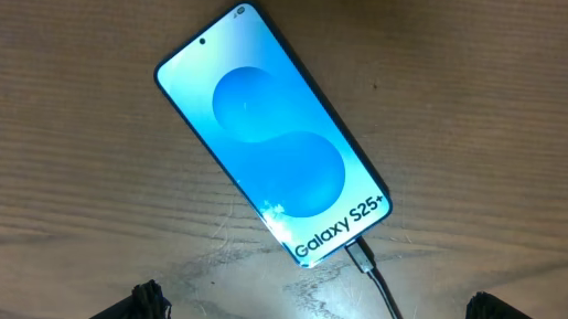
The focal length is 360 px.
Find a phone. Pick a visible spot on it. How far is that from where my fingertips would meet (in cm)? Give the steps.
Where the fingertips would meet: at (312, 313), depth ≈ 9.5 cm
Phone: at (236, 83), depth ≈ 21.2 cm
Ahead = object depth − fingertip depth = 21.2 − 9.5 = 11.7 cm
Right of the fingertips ≈ -4.6 cm
Down from the fingertips ≈ -9.5 cm
Distance = √(ahead² + right² + down²) = √(11.7² + (-4.6)² + (-9.5)²) = 15.8 cm
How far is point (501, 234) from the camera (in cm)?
25.0
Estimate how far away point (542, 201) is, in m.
0.245
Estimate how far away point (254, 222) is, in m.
0.241
